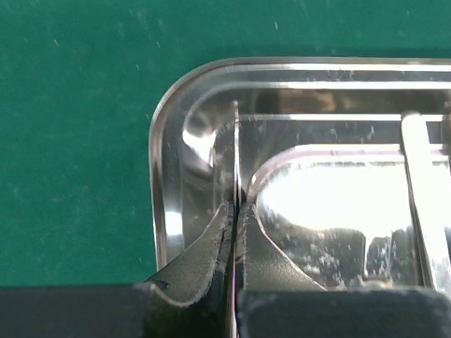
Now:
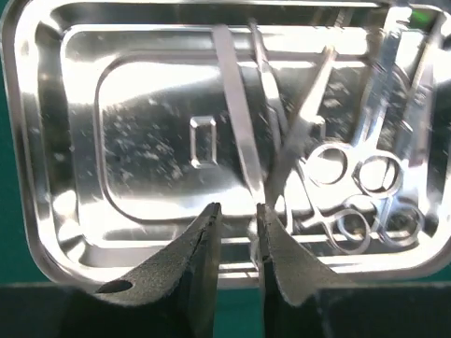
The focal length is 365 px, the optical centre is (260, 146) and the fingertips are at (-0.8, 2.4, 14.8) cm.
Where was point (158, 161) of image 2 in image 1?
[319, 276]
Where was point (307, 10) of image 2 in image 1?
out of view
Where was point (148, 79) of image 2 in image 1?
[317, 179]
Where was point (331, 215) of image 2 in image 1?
out of view
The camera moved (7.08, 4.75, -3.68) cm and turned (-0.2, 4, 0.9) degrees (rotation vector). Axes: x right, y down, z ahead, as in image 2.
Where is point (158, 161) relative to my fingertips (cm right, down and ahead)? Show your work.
In image 1: (319, 276)
Lens distortion: small
Without the rotation = (319, 276) rotated by (0.2, -4, -0.9) degrees = (295, 273)
Shift in x = 295 - 158 = 137 px
Pixels from centre = 295 - 260 = 35 px
Depth = (focal length × move right - pixels from centre × move ahead) / shift = (365 × 7.08 - 35 × (-3.68)) / 137 = (2584.2 - (-128.8)) / 137 = 2713 / 137 = 19.8 cm
Right of the camera = (x - centre x) × depth / focal length = (158 - 260) × 19.8 / 365 = -5.5 cm
Down from the camera = (y - centre y) × depth / focal length = (161 - 146) × 19.8 / 365 = 0.8 cm
From the fingertips = (right, down, depth) - fingertips = (-5.5, 0.8, 19.8) - (-0.8, 2.4, 14.8) = (-4.7, -1.6, 5.0) cm
Would closing now pinch that exact spot? no
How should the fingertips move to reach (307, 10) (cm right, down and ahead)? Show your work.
In image 1: out of view, so can't triangulate
Estimated depth ≈ 18.7 cm
Right of the camera = (x - centre x) × depth / focal length = (307 - 260) × 18.7 / 365 = 2.4 cm
Down from the camera = (y - centre y) × depth / focal length = (10 - 146) × 18.7 / 365 = -7.0 cm
From the fingertips = (right, down, depth) - fingertips = (2.4, -7.0, 18.7) - (-0.8, 2.4, 14.8) = (3.2, -9.4, 3.9) cm
Would closing now pinch that exact spot? no
